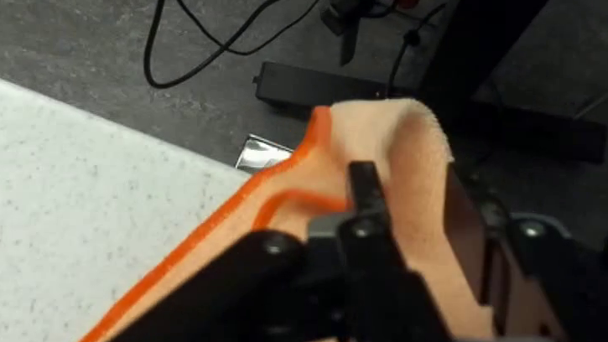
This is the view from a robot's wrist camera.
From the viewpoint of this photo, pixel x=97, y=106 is 117.2 centimetres away.
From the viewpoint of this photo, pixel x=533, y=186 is 105.9 centimetres away.
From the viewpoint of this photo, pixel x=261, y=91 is 111.1 centimetres away.
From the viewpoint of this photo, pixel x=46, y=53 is 118.7 centimetres away.
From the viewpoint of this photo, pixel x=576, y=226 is 104.9 centimetres away.
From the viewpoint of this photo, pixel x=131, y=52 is 118.1 centimetres away.
